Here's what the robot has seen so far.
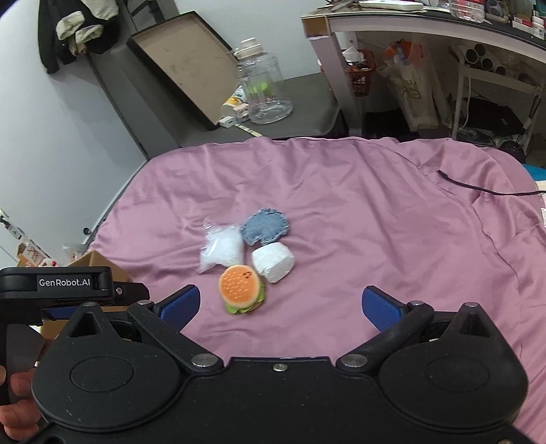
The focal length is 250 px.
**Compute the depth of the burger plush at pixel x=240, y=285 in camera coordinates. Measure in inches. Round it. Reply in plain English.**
Looks like 11in.

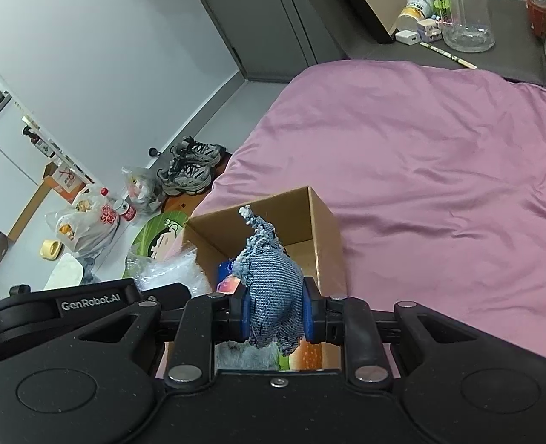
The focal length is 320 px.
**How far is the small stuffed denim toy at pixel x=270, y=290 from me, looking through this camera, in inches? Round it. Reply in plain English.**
5in.

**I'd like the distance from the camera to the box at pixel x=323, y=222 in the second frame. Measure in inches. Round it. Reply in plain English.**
12in.

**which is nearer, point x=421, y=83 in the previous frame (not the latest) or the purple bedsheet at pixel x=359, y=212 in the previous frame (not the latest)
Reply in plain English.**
The purple bedsheet at pixel x=359, y=212 in the previous frame (not the latest).

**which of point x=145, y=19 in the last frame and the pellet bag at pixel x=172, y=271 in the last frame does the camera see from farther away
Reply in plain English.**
Point x=145, y=19 in the last frame is deeper.

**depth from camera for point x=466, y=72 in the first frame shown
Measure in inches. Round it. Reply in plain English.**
It's 17in away.

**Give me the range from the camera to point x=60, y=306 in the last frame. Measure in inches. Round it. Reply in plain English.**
Somewhere near 5in.

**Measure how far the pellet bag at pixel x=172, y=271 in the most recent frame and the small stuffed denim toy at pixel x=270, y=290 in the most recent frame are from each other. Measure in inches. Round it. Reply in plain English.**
They're about 5in apart.

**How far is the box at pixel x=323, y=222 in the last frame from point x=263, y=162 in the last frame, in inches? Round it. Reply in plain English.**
My estimate is 8in.

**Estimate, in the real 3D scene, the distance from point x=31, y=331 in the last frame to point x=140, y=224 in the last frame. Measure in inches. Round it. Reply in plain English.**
Close to 50in.

